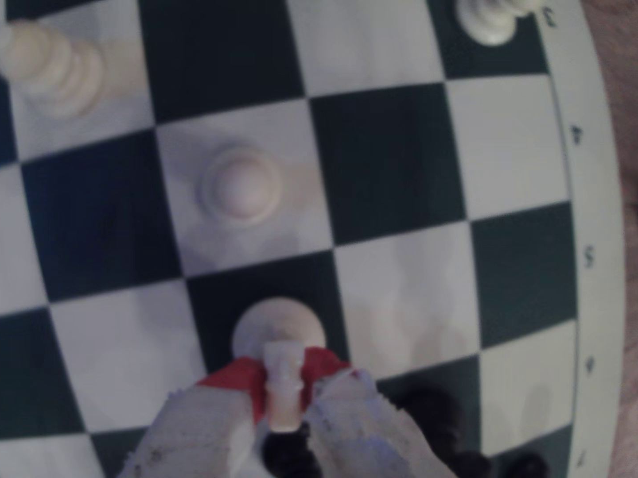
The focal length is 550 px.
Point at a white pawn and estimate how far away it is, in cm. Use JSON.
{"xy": [241, 181], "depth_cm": 11.7}
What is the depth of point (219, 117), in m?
0.128
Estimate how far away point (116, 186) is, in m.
0.129
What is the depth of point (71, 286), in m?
0.132
